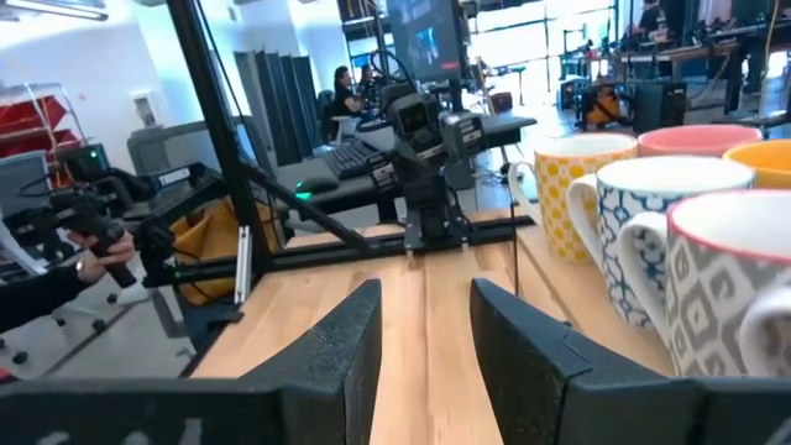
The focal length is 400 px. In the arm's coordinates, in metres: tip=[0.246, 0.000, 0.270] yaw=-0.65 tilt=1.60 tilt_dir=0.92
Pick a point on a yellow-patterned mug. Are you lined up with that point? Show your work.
Yellow-patterned mug: at (577, 153)
Going straight down, the gripper lands: below the image
Error right in the image ≈ 0.149 m
Error up in the image ≈ 0.252 m
Image right, in the arm's axes = (cos(yaw), sin(yaw)) = (cos(-0.65), sin(-0.65)) = (0.796, -0.605)
Image up, in the arm's axes = (-sin(yaw), cos(yaw)) = (0.605, 0.796)
Move = error right × image right + error up × image up = 0.149 × (0.796, -0.605) + 0.252 × (0.605, 0.796) = (0.271, 0.110) m
Target = tip + move = (0.246, 0.000) + (0.271, 0.110) = (0.517, 0.110) m
Length of the move = √(0.271² + 0.110²) = 0.292 m
Lined up (within 0.02 m)? 0.292 ≥ 0.02, so no
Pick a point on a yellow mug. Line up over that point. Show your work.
Yellow mug: at (764, 155)
Going straight down, the gripper lands: below the image
Error right in the image ≈ 0.277 m
Error up in the image ≈ 0.214 m
Image right, in the arm's axes = (cos(yaw), sin(yaw)) = (cos(-0.65), sin(-0.65)) = (0.796, -0.605)
Image up, in the arm's axes = (-sin(yaw), cos(yaw)) = (0.605, 0.796)
Move = error right × image right + error up × image up = 0.277 × (0.796, -0.605) + 0.214 × (0.605, 0.796) = (0.350, 0.003) m
Target = tip + move = (0.246, 0.000) + (0.350, 0.003) = (0.596, 0.003) m
Length of the move = √(0.350² + 0.003²) = 0.350 m
Lined up before moving (within 0.02 m)? 0.350 ≥ 0.02, so no
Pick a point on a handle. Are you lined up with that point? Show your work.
Handle: at (649, 221)
Going straight down, the gripper lands: below the image
Error right in the image ≈ 0.130 m
Error up in the image ≈ 0.115 m
Image right, in the arm's axes = (cos(yaw), sin(yaw)) = (cos(-0.65), sin(-0.65)) = (0.796, -0.605)
Image up, in the arm's axes = (-sin(yaw), cos(yaw)) = (0.605, 0.796)
Move = error right × image right + error up × image up = 0.130 × (0.796, -0.605) + 0.115 × (0.605, 0.796) = (0.173, 0.013) m
Target = tip + move = (0.246, 0.000) + (0.173, 0.013) = (0.419, 0.013) m
Length of the move = √(0.173² + 0.013²) = 0.173 m
Lined up (within 0.02 m)? 0.173 ≥ 0.02, so no
